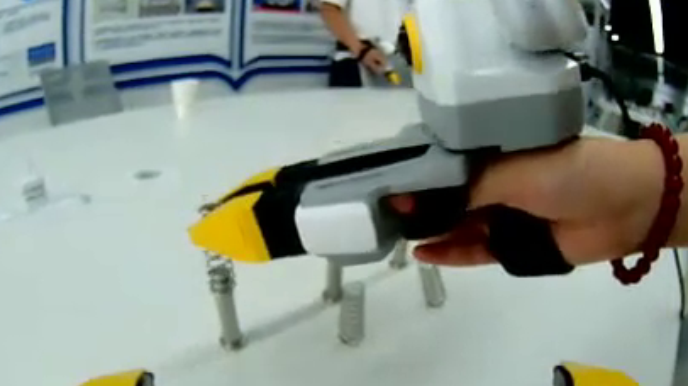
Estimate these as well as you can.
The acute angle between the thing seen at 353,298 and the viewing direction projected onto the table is 1 deg.
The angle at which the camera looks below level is 24 deg.
